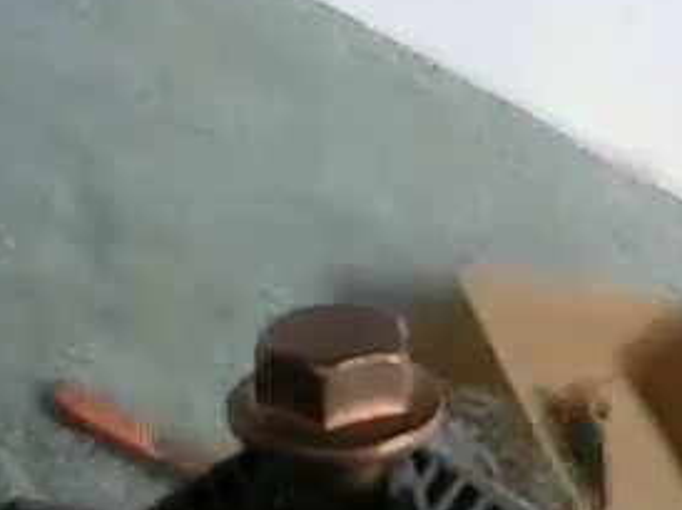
- Estimate how far from the lens the point at column 265, row 162 is. (in m)
- 0.400 m
- Which is the more distant of the point at column 48, row 207 and the point at column 357, row 342?
- the point at column 48, row 207
- Is it the case that the copper bolt at column 332, row 386 is closer to the camera than the point at column 118, row 396? Return a boolean.
- true
- How much more depth does the point at column 212, row 6 have than the point at column 401, row 401? (in m)
- 0.342 m
- For the log: distance between the point at column 265, row 162 and the copper bolt at column 332, row 386? (in m)
- 0.301 m
- From the camera, how far is the point at column 377, row 439? (in m)
- 0.105 m
